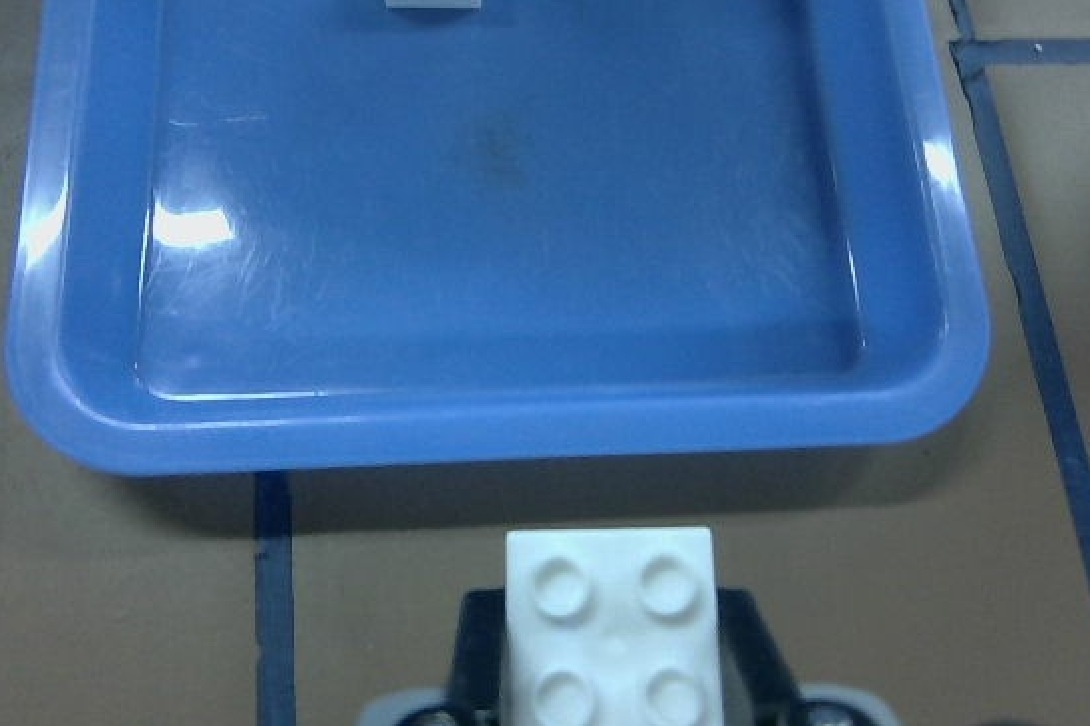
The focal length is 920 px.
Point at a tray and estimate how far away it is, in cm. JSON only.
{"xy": [635, 205], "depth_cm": 29.4}
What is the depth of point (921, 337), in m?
0.262
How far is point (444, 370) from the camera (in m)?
0.273
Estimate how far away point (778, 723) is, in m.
0.112
